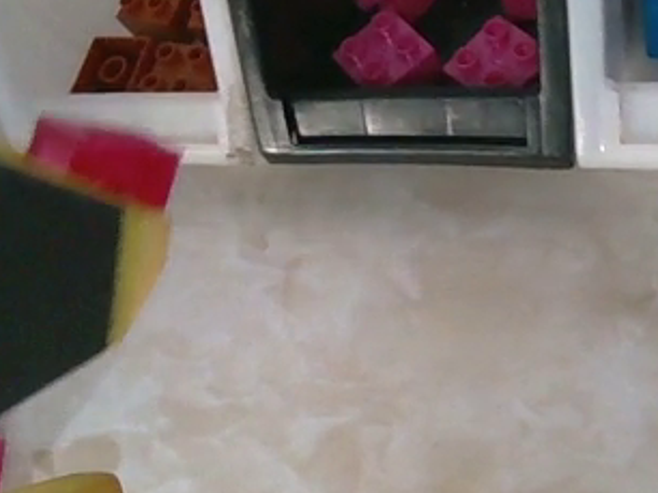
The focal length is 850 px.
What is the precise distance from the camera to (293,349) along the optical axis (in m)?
0.326

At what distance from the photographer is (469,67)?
31.4 centimetres

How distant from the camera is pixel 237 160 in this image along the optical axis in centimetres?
33.8

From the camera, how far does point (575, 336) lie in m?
0.283

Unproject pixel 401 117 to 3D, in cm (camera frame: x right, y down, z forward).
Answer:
(2.6, -4.6, 30.1)

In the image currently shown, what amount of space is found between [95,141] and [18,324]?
5.8 centimetres

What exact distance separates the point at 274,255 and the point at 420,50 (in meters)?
0.100

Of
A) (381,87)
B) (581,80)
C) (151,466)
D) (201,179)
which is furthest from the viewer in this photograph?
(201,179)

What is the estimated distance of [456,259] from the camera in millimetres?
313

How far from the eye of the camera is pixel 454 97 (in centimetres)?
28.9

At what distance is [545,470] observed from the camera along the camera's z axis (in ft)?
0.888

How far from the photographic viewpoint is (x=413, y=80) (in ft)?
1.094

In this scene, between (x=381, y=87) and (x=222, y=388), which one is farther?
(x=222, y=388)

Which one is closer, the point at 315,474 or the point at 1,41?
the point at 315,474

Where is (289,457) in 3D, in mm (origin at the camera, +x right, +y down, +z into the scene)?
(-13, 74, 310)

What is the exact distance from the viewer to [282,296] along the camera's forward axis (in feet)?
1.108

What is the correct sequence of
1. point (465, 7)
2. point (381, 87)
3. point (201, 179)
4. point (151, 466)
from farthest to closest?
point (201, 179), point (465, 7), point (151, 466), point (381, 87)

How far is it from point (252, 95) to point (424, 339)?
10.9cm

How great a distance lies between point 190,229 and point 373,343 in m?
0.102

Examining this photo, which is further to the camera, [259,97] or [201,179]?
[201,179]

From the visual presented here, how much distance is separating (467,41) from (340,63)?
5.3 cm

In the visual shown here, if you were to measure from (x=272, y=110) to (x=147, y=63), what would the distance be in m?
0.095

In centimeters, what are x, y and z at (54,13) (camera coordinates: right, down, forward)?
(-11.8, -10.2, 38.6)
